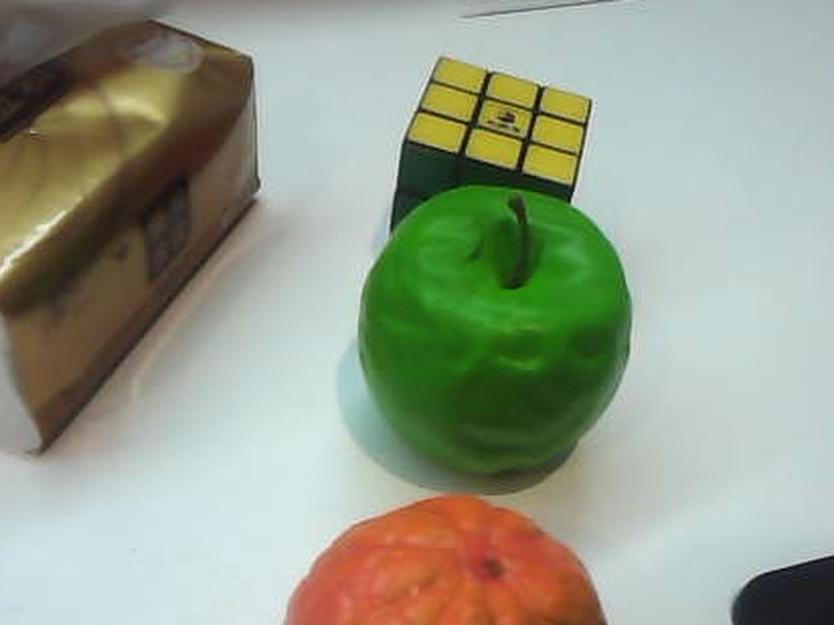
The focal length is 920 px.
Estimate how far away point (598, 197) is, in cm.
39.2
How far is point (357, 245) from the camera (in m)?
0.34
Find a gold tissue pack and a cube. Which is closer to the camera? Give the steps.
Gold tissue pack: at (29, 237), depth ~ 22.8 cm
Cube: at (484, 126), depth ~ 30.4 cm
Depths: 22.8 < 30.4
Closer to the camera: gold tissue pack
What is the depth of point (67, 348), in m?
0.25
